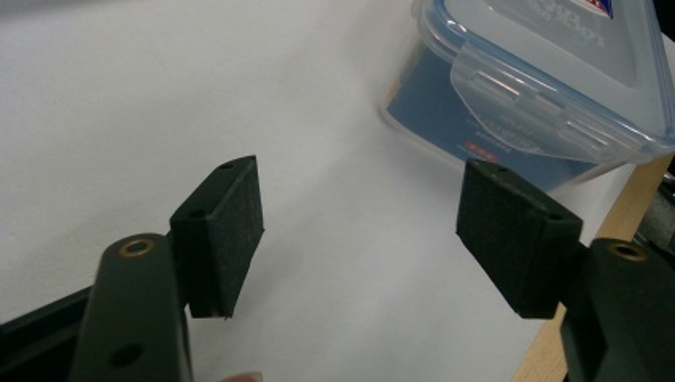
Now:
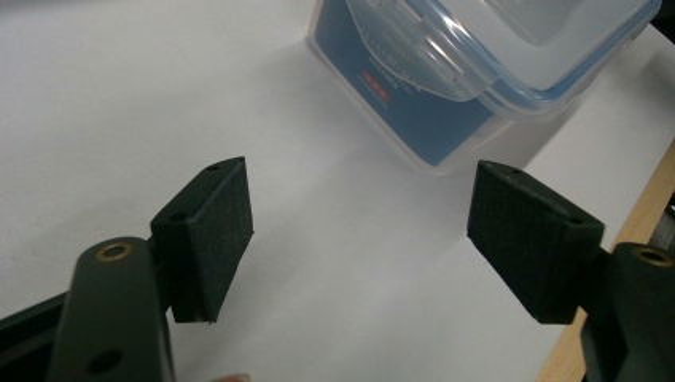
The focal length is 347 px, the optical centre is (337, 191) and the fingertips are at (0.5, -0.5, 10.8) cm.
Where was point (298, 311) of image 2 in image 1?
[304, 307]
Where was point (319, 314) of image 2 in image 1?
[323, 311]
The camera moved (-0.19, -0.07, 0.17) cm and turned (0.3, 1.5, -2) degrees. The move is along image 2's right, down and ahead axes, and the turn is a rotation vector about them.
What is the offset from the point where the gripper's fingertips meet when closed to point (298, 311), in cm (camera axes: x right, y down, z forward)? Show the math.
Match in image 1: (304, 307)
Lens distortion: small
With the camera's turn undone = (304, 307) rotated by (-0.3, -1.5, 2) degrees = (291, 308)
Parallax in x = 291 - 298 = -7 px, too small to triangulate
Depth: about 13.0 cm
Right of the camera = (x - centre x) * depth / focal length = (298 - 337) * 13.0 / 347 = -1.5 cm
Down from the camera = (y - centre y) * depth / focal length = (311 - 191) * 13.0 / 347 = 4.5 cm
From the fingertips = (right, down, depth) - fingertips = (-1.5, 4.5, 13.0) - (0.5, -0.5, 10.8) = (-2.0, 5.0, 2.2) cm
If I closed now, would that point be between the fingertips? no
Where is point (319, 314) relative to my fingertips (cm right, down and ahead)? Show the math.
Match in image 1: (323, 311)
Lens distortion: small
With the camera's turn undone = (323, 311) rotated by (-0.3, -1.5, 2) degrees = (310, 313)
Parallax in x = 310 - 319 = -9 px, too small to triangulate
Depth: about 13.2 cm
Right of the camera = (x - centre x) * depth / focal length = (319 - 337) * 13.2 / 347 = -0.7 cm
Down from the camera = (y - centre y) * depth / focal length = (314 - 191) * 13.2 / 347 = 4.7 cm
From the fingertips = (right, down, depth) - fingertips = (-0.7, 4.7, 13.2) - (0.5, -0.5, 10.8) = (-1.2, 5.2, 2.4) cm
If I closed now, would that point be between the fingertips? no
